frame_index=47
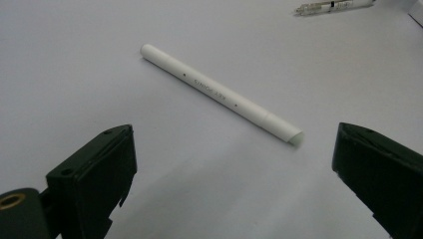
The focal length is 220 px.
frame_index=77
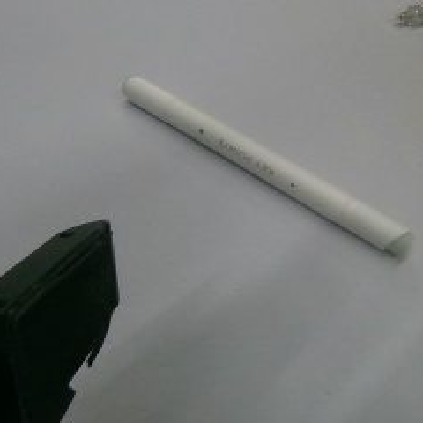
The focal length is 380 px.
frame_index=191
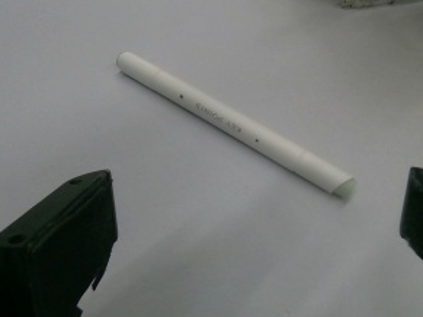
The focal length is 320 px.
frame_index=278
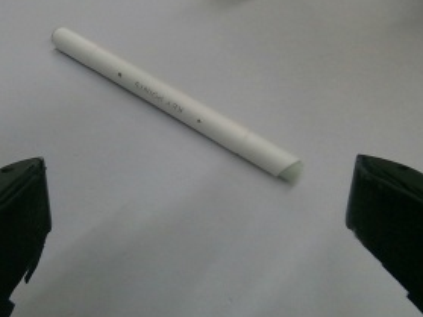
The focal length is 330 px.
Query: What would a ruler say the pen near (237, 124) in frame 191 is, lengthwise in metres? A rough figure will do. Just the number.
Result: 0.15
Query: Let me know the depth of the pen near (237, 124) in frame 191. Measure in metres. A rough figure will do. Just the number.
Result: 0.16
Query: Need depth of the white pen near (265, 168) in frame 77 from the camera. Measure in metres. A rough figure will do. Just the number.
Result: 0.16
